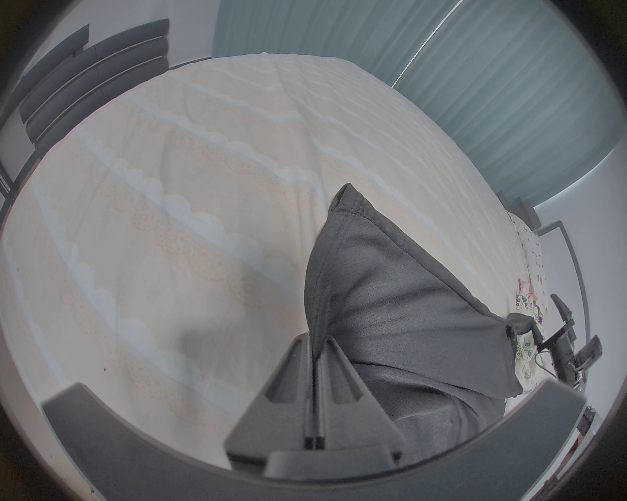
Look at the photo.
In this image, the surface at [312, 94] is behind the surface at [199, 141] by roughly 103 millimeters.
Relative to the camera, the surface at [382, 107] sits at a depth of 330 millimeters.
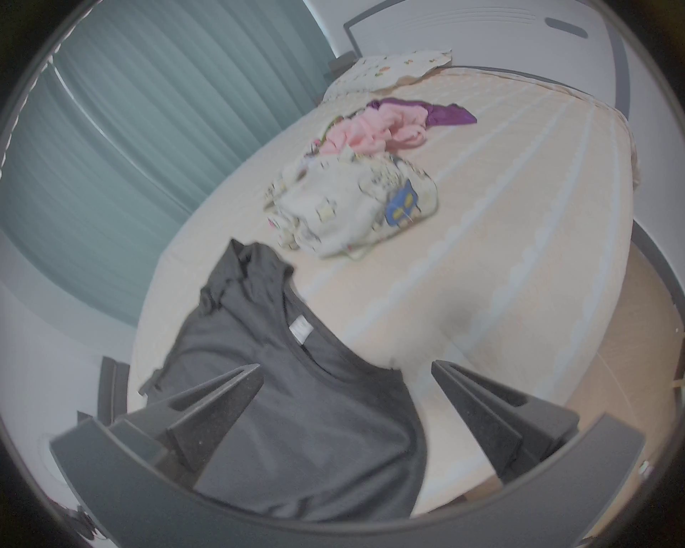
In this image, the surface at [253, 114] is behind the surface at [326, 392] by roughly 860 millimeters.
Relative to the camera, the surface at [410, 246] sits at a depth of 194 millimeters.
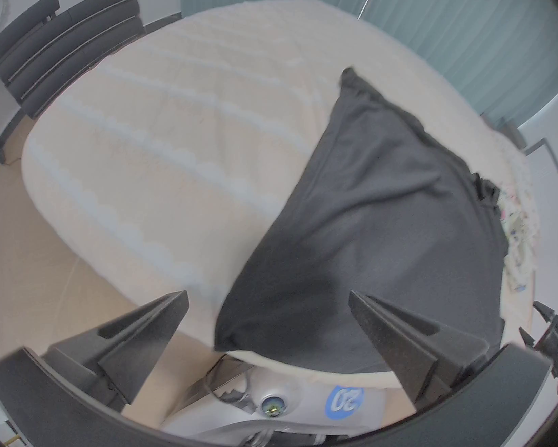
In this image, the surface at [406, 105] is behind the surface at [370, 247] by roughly 114 millimeters.
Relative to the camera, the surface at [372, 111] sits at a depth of 199 millimeters.
